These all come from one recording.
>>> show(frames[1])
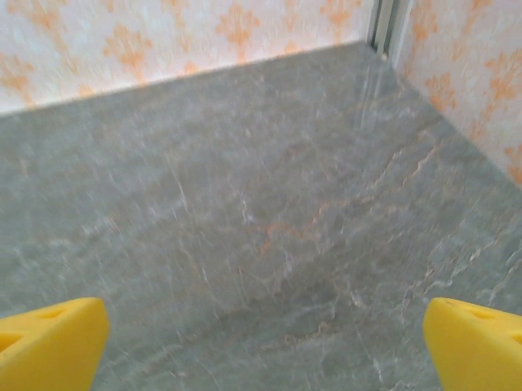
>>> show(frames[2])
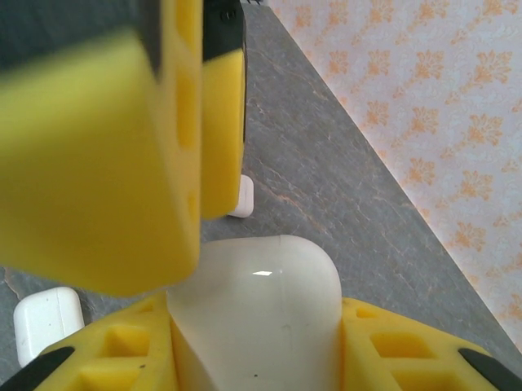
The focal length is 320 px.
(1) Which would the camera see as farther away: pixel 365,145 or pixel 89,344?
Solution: pixel 365,145
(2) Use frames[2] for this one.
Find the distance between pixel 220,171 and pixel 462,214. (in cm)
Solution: approx. 58.0 centimetres
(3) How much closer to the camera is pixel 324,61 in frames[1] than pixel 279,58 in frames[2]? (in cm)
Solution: 23.5 centimetres
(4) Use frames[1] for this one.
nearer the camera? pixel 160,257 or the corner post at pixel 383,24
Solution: pixel 160,257
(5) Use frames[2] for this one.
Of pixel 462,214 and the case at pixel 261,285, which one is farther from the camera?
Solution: pixel 462,214
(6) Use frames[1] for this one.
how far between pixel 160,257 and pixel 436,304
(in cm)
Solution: approx. 20.0 centimetres
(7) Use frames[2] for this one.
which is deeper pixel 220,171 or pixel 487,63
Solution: pixel 487,63
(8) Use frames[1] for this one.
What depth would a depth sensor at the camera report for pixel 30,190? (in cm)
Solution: approx. 29.8 centimetres
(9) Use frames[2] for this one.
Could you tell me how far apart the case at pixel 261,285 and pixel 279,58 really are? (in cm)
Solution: approx. 64.4 centimetres
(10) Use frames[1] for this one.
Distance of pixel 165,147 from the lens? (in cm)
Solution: approx. 32.4 centimetres
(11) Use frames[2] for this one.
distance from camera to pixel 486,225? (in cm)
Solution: approx. 54.2 centimetres
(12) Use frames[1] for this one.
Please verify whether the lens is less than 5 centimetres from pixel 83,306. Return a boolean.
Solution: false
